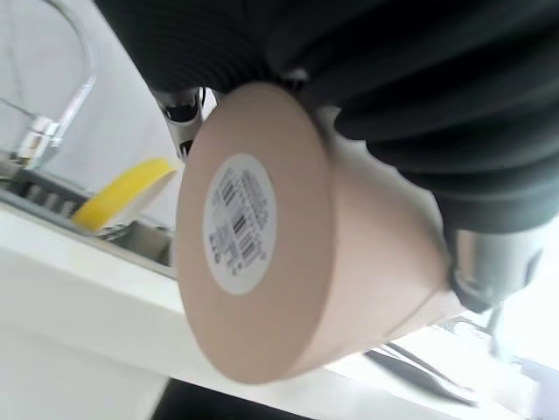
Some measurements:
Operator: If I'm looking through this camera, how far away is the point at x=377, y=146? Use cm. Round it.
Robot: 6 cm
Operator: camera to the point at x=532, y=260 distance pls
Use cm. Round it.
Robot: 7 cm
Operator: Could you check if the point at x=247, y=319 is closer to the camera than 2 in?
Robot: No
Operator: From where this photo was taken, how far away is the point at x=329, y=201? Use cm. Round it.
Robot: 6 cm
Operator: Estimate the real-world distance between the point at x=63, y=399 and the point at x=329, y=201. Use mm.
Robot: 221 mm
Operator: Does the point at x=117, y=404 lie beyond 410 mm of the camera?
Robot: No
